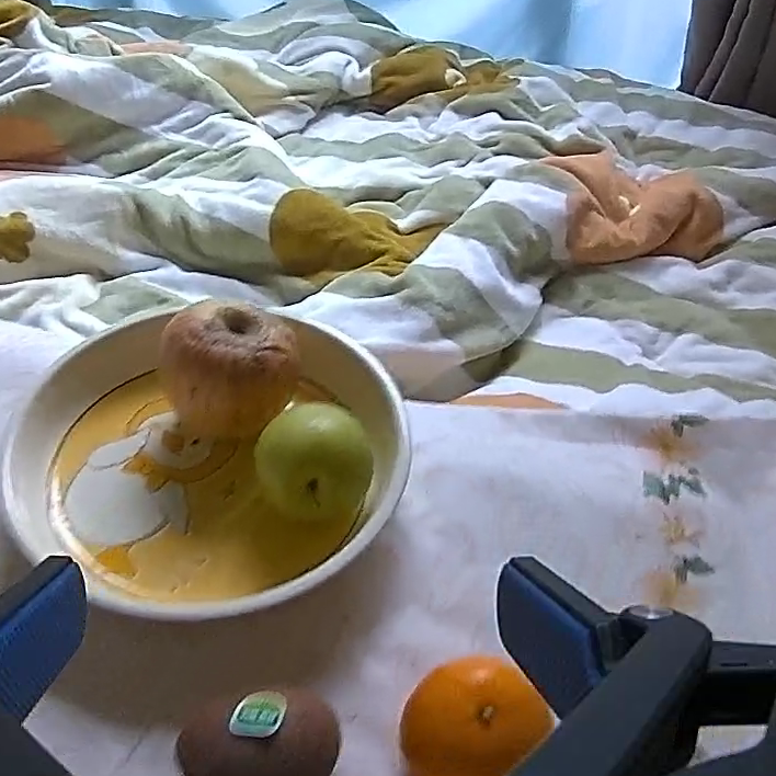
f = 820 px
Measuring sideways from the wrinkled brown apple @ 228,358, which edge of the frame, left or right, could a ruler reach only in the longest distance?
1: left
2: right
2
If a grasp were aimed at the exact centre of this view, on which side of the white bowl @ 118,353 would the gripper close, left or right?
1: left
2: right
2
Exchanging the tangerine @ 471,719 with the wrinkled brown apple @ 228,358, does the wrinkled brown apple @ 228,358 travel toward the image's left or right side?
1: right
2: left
1
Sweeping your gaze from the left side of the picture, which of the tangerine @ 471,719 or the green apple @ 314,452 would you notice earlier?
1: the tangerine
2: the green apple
2
